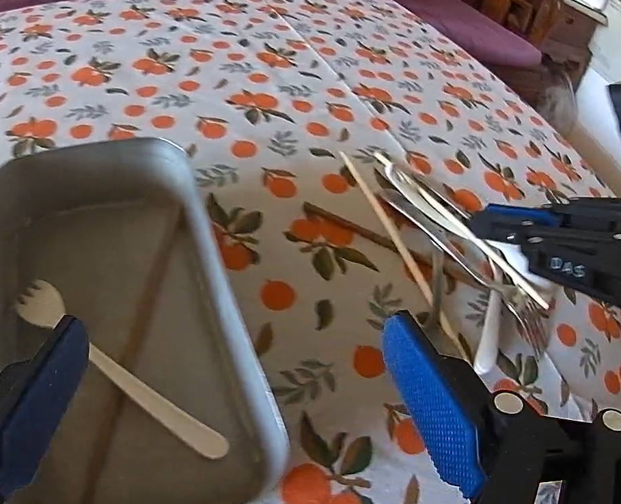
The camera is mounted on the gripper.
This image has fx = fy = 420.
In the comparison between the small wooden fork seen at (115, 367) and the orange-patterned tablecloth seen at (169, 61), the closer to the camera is the small wooden fork.
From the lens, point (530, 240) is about 215 mm away.
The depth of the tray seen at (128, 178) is 251 mm.
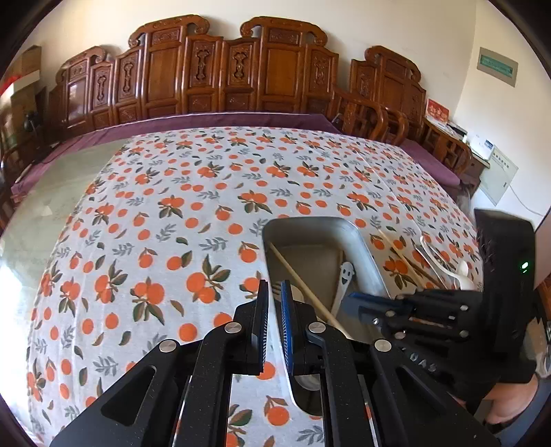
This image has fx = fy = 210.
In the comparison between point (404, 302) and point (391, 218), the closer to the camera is point (404, 302).
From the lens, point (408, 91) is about 1075 mm away.
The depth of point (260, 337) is 78 mm.
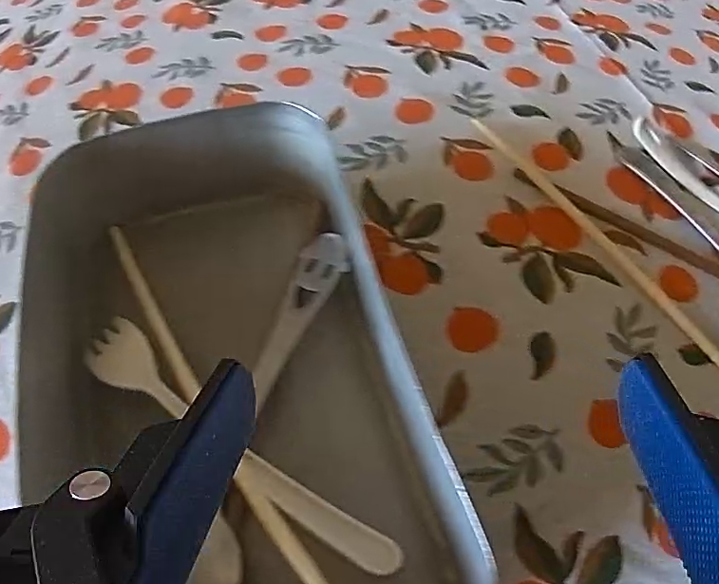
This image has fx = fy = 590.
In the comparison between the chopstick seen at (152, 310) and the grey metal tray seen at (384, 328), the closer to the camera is the grey metal tray.
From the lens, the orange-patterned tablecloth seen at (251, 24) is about 362 mm away.
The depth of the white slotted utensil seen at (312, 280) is 227 mm.
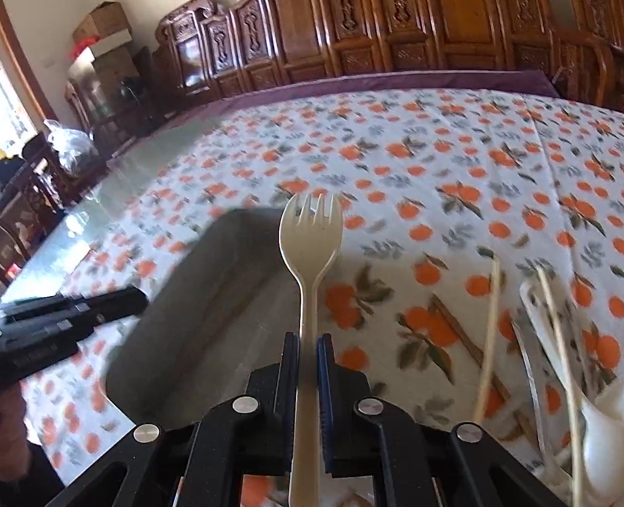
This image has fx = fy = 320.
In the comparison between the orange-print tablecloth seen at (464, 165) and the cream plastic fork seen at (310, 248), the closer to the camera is the cream plastic fork.
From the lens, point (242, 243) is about 326 mm away.
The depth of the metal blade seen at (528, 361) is 168 mm.
